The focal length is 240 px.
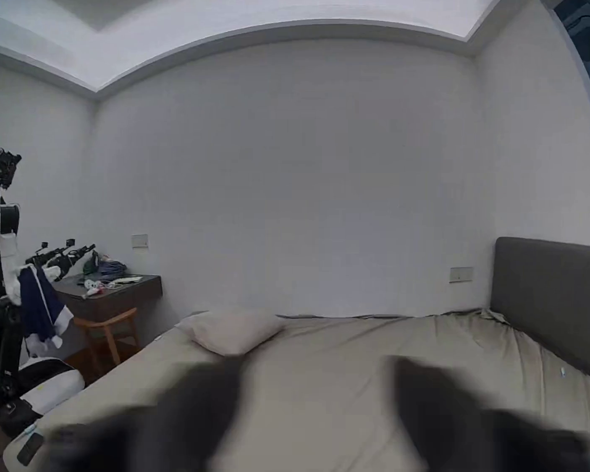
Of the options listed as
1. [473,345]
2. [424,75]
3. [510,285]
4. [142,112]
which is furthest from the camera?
[142,112]

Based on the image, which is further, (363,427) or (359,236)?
(359,236)

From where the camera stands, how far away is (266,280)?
1410 millimetres

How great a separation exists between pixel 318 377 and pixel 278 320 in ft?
1.433

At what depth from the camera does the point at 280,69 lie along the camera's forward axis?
1325mm

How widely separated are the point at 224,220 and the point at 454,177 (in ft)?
4.700

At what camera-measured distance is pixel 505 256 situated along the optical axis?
1.037m

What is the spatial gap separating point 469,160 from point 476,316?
3.231 feet

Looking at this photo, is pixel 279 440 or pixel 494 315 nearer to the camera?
pixel 279 440

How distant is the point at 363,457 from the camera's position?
393mm

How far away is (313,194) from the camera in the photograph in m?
1.342

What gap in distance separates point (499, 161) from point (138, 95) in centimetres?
272.6

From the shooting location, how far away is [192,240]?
147.2 centimetres

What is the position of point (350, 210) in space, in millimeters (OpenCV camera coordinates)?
(307, -146, 1316)

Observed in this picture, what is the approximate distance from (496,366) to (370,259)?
87.2cm

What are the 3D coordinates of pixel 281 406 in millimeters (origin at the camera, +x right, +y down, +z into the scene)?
(-56, 531, 624)

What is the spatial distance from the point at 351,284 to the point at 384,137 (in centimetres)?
88.5

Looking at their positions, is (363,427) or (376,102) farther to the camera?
(376,102)

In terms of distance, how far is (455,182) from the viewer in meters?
1.205

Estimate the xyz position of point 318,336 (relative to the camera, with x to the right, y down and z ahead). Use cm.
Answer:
(10.9, 50.2, 111.2)

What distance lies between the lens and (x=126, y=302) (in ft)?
3.852

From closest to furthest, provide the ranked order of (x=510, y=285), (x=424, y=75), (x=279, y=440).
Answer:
(x=279, y=440)
(x=510, y=285)
(x=424, y=75)

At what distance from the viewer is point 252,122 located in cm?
137.3
